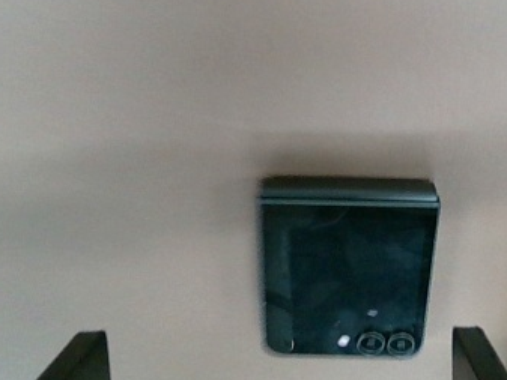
Q: How far off are the gripper fingertips from the black phone?
[a] 7.7 cm
[b] 15.8 cm
[c] 32.3 cm
[d] 66.4 cm
A: [a] 7.7 cm
